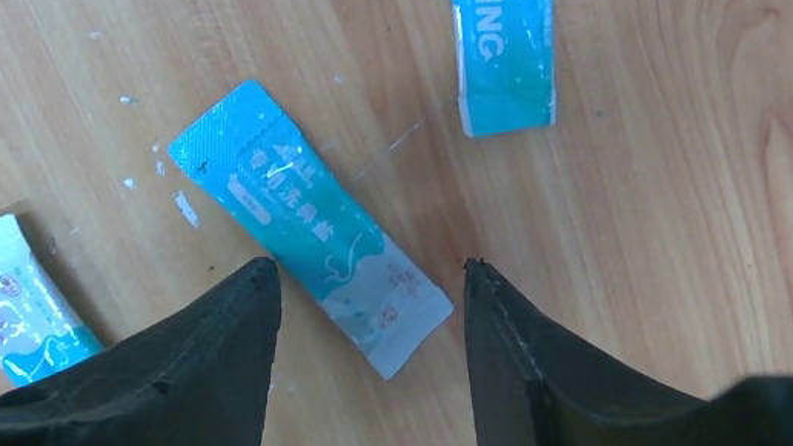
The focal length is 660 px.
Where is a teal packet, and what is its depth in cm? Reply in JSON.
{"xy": [245, 153], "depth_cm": 14.4}
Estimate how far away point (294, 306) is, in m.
0.16
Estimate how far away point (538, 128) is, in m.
0.16
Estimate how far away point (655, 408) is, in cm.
6.9
